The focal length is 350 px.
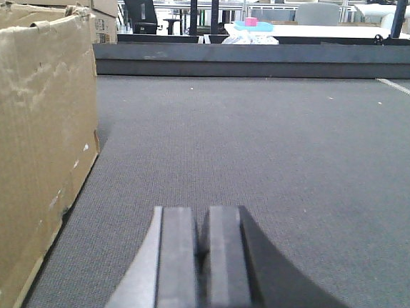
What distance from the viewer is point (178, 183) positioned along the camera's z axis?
43.3 cm

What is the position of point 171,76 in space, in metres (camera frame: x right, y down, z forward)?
(-0.085, -0.199, 0.897)

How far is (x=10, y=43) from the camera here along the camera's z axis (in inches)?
9.18

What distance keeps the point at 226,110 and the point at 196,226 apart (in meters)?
0.59

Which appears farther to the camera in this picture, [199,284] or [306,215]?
[306,215]

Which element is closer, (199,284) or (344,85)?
(199,284)

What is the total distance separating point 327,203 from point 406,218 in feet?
0.26

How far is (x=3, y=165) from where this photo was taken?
232 mm

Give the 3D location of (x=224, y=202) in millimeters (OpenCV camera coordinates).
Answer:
(22, 54, 399)

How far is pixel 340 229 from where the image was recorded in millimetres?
365

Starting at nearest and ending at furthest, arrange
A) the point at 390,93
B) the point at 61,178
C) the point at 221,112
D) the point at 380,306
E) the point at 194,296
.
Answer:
the point at 194,296 < the point at 380,306 < the point at 61,178 < the point at 221,112 < the point at 390,93

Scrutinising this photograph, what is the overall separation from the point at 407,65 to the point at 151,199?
831 mm

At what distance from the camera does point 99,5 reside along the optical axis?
91.6 centimetres

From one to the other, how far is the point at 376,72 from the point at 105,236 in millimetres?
849

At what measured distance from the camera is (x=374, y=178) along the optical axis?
1.502 feet

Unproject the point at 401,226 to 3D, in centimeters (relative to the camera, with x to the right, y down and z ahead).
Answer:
(20.1, 7.4, 37.2)

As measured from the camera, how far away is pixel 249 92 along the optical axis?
0.79 meters

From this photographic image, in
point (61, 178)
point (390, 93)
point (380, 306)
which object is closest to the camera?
point (380, 306)

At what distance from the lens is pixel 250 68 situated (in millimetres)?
908

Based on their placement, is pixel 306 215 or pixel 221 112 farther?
pixel 221 112

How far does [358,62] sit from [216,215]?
93.3cm

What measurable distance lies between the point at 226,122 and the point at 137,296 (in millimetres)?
558

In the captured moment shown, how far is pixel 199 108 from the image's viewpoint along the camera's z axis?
0.69m
